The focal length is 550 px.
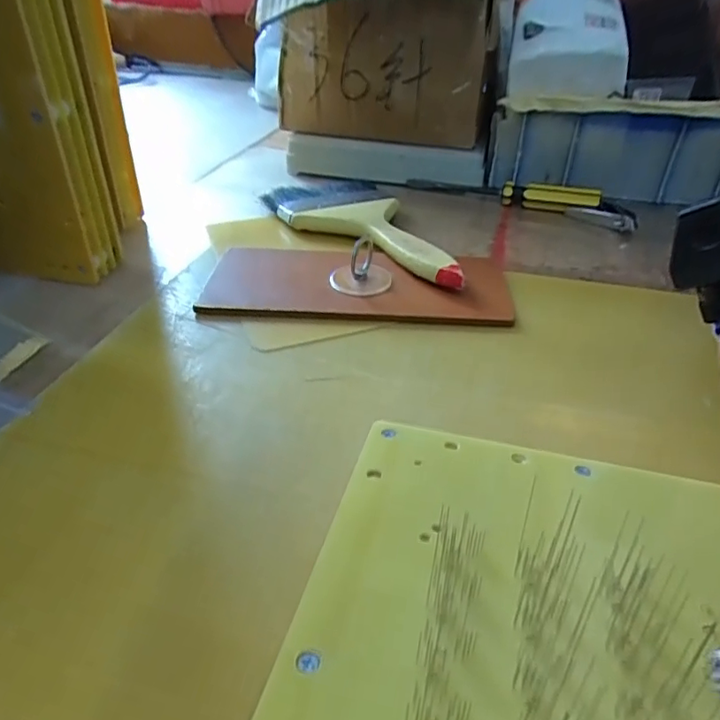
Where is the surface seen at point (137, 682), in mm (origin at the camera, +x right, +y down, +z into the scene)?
(-68, 98, 169)

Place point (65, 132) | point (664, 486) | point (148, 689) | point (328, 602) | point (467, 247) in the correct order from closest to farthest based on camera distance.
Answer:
point (328, 602), point (148, 689), point (664, 486), point (65, 132), point (467, 247)

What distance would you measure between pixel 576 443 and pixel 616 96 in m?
0.33

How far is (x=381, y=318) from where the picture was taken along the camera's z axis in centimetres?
32.8

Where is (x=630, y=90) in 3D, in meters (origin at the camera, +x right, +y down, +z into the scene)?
(0.218, -0.217, 0.446)

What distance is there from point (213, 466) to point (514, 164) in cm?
39.4

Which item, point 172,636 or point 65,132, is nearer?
point 172,636

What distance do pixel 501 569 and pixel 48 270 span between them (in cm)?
35.4

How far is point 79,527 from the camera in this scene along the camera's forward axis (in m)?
0.21

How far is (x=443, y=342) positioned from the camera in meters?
0.32

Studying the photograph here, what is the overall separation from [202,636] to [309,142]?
1.523 feet

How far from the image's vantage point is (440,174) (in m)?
0.51

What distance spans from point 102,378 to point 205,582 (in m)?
0.14

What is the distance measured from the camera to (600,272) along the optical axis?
39.7cm

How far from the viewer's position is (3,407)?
0.27 meters

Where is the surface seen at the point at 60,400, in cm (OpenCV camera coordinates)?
(-14.6, 2.0, 26.9)

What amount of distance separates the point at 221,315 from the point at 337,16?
281 mm

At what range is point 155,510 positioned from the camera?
0.22 m

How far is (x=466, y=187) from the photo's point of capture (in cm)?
50.9

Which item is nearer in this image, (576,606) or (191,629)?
(576,606)

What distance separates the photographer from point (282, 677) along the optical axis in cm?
12.5

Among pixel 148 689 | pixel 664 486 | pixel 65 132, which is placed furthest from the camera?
pixel 65 132

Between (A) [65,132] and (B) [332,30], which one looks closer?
(A) [65,132]
